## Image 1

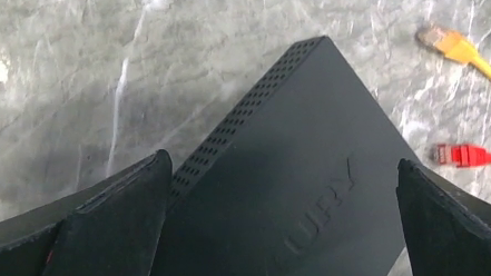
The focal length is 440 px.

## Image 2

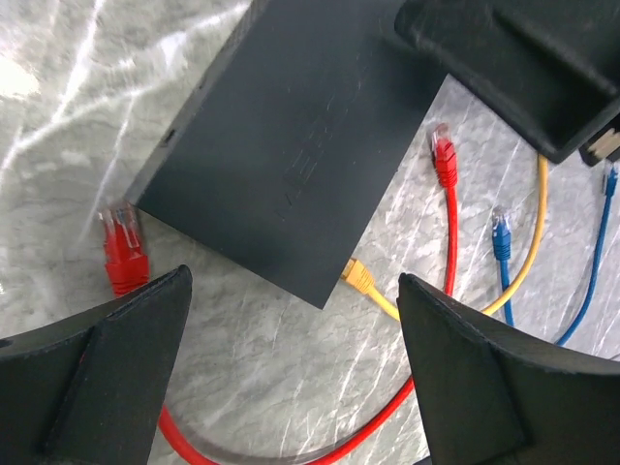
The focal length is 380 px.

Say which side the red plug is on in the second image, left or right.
Left.

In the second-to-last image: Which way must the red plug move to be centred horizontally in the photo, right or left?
Left.

